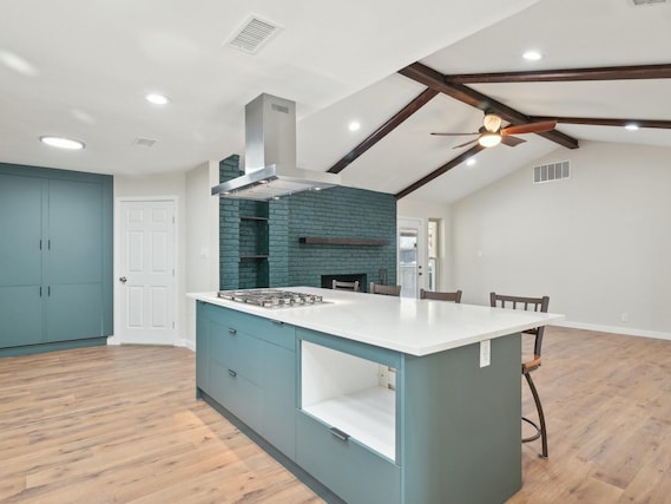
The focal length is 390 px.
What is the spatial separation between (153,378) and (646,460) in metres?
4.02

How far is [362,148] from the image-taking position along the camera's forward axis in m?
5.85

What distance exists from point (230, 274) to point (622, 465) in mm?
4208

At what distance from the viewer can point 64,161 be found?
186 inches

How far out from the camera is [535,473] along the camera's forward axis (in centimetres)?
220

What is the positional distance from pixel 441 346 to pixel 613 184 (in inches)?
252

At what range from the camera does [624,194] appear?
618 cm

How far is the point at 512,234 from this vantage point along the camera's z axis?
7758 millimetres

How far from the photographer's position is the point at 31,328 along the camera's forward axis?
4.93 metres

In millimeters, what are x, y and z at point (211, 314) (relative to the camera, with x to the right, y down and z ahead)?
(-990, 499, 3143)

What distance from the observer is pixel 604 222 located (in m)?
6.42

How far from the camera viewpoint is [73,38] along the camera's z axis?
6.94ft

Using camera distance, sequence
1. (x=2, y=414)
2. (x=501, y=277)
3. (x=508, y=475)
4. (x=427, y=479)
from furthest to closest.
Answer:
(x=501, y=277) > (x=2, y=414) > (x=508, y=475) > (x=427, y=479)

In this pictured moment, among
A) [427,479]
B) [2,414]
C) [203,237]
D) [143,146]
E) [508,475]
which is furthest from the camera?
[203,237]

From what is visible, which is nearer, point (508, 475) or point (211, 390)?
point (508, 475)

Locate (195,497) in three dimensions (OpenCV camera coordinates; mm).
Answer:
(-717, 1251, 2006)

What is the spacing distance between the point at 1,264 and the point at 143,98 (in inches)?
136

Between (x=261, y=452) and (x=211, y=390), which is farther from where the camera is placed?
(x=211, y=390)

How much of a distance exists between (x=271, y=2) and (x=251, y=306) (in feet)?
5.59

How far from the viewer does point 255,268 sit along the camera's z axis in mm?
5737

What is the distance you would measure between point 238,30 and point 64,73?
131 centimetres

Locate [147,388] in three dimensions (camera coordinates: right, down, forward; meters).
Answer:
(-1.75, 1.27, 3.65)

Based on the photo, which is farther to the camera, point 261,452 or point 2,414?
point 2,414
